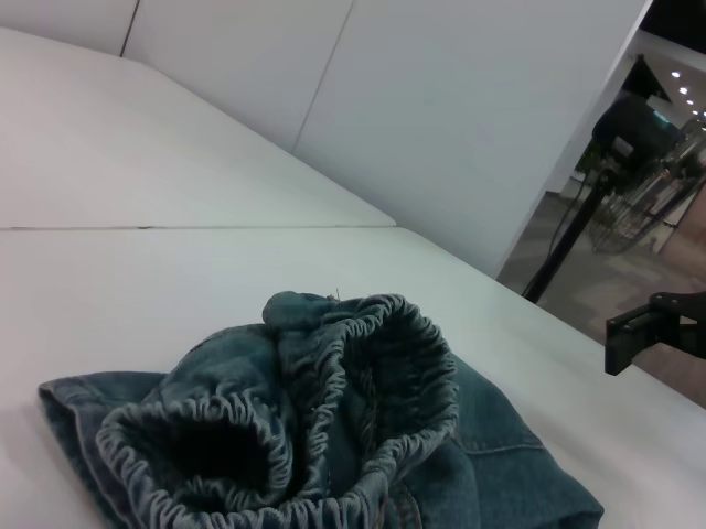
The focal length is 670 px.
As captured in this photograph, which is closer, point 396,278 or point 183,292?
point 183,292

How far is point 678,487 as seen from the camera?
20.65 inches

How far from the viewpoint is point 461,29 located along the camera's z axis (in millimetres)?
882

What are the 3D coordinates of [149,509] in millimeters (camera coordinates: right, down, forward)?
(-71, 88, 246)

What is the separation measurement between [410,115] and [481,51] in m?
0.124

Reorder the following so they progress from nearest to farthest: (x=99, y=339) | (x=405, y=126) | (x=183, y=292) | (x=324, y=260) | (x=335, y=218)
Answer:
1. (x=99, y=339)
2. (x=183, y=292)
3. (x=324, y=260)
4. (x=335, y=218)
5. (x=405, y=126)

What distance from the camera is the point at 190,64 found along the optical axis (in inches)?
43.78

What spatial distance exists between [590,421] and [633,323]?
4.10 inches

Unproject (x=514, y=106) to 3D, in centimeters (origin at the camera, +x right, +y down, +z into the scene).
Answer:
(21.6, -20.7, 86.2)

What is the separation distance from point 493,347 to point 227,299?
272 mm

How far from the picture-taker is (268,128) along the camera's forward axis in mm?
1056

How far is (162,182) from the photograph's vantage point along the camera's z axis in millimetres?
662

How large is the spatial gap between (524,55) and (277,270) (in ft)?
1.550

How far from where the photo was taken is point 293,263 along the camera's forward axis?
2.007 feet

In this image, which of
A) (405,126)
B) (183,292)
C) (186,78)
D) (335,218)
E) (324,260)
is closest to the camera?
(183,292)

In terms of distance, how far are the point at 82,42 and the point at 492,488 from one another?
990 millimetres

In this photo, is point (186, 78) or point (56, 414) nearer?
point (56, 414)

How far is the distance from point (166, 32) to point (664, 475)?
97.6 centimetres

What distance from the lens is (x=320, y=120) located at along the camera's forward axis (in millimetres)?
1007

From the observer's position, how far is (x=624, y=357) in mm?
511

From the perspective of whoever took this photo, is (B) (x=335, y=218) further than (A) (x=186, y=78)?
No

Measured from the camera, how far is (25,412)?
301mm

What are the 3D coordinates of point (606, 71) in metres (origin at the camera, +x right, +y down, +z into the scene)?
(0.310, -0.235, 0.808)
